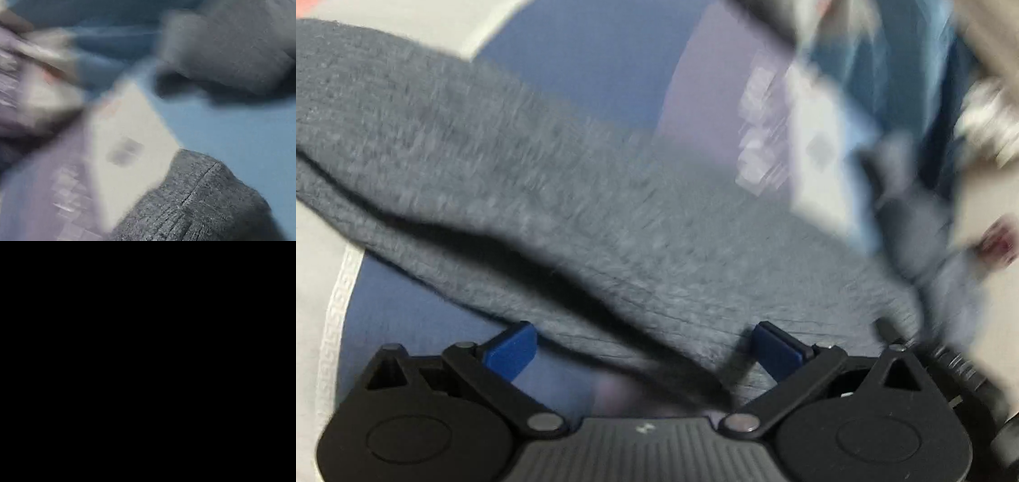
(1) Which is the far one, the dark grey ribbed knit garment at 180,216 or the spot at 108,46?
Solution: The spot at 108,46 is the more distant one.
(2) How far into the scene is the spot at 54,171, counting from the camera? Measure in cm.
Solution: Roughly 45.4 centimetres from the viewpoint.
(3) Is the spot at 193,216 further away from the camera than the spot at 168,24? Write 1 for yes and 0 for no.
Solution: 0
